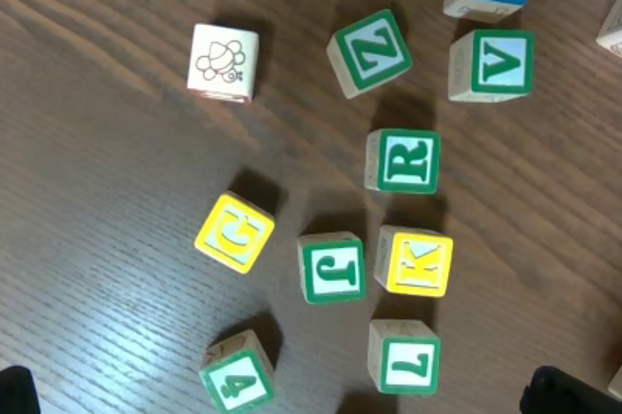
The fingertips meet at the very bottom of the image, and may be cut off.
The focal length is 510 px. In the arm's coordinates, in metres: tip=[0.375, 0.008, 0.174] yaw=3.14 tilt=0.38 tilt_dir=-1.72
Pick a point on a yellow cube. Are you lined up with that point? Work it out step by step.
Yellow cube: at (236, 228)
Spot straight below the gripper: (256, 263)
Offset right in the picture ≈ -0.009 m
Offset up in the picture ≈ 0.018 m
Picture right, in the arm's axes = (cos(yaw), sin(yaw)) = (cos(3.14), sin(3.14)) = (-1.000, 0.002)
Picture up, in the arm's axes = (-sin(yaw), cos(yaw)) = (-0.002, -1.000)
Move = offset right * picture right + offset up * picture up = -0.009 * (-1.000, 0.002) + 0.018 * (-0.002, -1.000) = (0.009, -0.018) m
Target = tip + move = (0.375, 0.008) + (0.009, -0.018) = (0.384, -0.010) m
Length of the move = sqrt(0.009^2 + (-0.018)^2) = 0.02012 m
Lined up (within 0.02 m)? 0.02012 >= 0.02, so no
